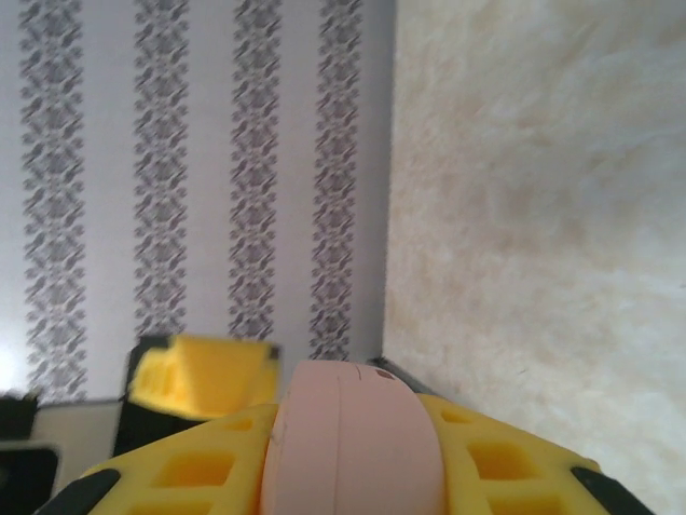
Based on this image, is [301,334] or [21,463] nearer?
[21,463]

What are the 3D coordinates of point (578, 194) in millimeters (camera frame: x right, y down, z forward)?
(188, -50, 336)

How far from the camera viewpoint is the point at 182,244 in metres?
0.64

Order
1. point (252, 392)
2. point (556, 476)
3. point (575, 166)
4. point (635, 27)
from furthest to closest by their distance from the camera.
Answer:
1. point (575, 166)
2. point (635, 27)
3. point (252, 392)
4. point (556, 476)

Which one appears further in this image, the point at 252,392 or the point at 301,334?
the point at 301,334

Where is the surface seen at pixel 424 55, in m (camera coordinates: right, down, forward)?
(0.109, -0.271, 0.569)

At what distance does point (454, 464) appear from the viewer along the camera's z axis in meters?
0.06

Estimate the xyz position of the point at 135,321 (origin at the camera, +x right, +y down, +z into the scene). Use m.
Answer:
(-0.308, 0.095, 0.626)

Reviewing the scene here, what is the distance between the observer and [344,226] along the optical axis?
0.72 meters

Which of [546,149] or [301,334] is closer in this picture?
[546,149]

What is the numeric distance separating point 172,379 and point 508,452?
112 millimetres

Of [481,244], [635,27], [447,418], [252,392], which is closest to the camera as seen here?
[447,418]

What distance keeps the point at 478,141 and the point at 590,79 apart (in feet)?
0.46

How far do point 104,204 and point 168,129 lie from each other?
0.14 metres

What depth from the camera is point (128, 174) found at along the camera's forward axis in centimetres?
60.7

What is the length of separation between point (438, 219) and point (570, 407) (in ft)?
0.87

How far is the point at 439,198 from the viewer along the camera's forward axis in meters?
0.53

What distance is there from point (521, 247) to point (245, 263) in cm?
42.4

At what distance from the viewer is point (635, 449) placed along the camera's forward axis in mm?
289

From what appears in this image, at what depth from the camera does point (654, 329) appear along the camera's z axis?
27.8 cm

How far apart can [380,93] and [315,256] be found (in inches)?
11.73

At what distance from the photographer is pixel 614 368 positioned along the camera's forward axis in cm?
30.5

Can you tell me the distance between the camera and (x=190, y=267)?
2.118ft
